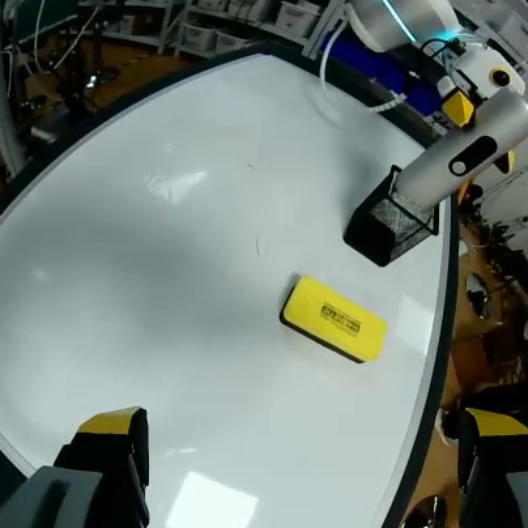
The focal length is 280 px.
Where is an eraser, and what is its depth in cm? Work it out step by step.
Pixel: (335, 318)
Endpoints: (323, 344), (348, 299)
Apparent size = √((348 - 323)² + (344 - 299)²) = 51 px
Actual size ≈ 5.4 cm
Distance = focal length · actual size / apparent size = 280 · 5.4 / 51 = 29.6 cm
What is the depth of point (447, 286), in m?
0.409
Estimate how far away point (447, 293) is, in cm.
40.3
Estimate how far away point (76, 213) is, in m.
0.221
